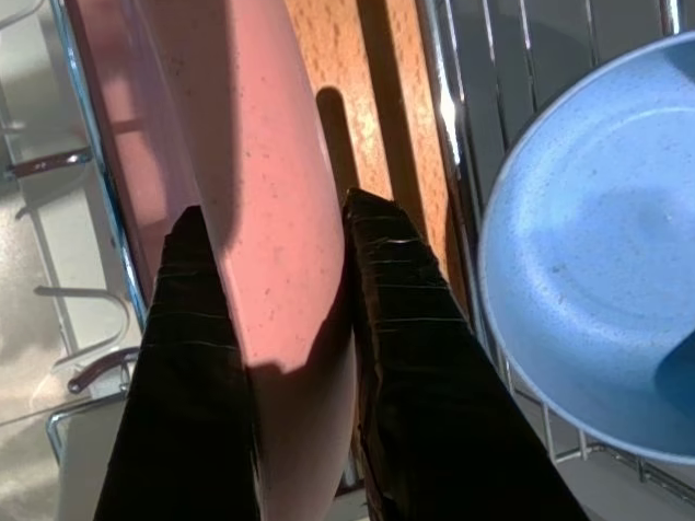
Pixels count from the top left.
**What depth does the camera see the blue-grey bowl at (x=674, y=241) at in cm? Round it. Leave out the unit.**
25

**I want to know how far pixel (x=510, y=276) is from the camera. I need it in cm. Round it. Leave out the unit.**
23

**Estimate how far the blue-grey bowl at (x=674, y=241) lies from pixel (x=426, y=163) in the physical scene. I need it in cm. Round it. Leave out the unit.**
9

**distance camera pixel (x=647, y=70)
I need it in cm. Round it. Leave out the unit.**
21

**From where this photo was taken, how far away is pixel (x=403, y=139) in cm? Round it. Leave out the unit.**
22

**In three-dimensional space, how far apart are pixel (x=616, y=315) and pixel (x=403, y=139) in cm? Round it. Leave out the unit.**
9

